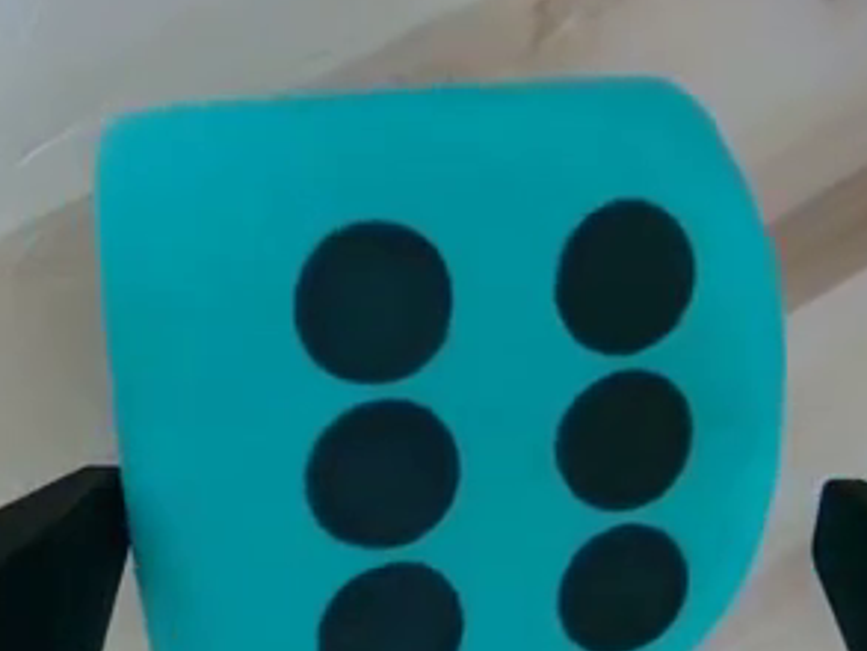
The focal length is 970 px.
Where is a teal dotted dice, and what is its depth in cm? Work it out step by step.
Pixel: (445, 415)
Endpoints: (118, 445), (782, 392)
Apparent span = √((782 - 118)² + (445 - 392)²) = 666 px
True span ≈ 8.1 cm
Depth = focal length × true span / apparent span = 970 × 8.1 / 666 = 11.8 cm
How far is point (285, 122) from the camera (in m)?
0.10
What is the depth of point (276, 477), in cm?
10.7
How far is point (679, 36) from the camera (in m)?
0.18
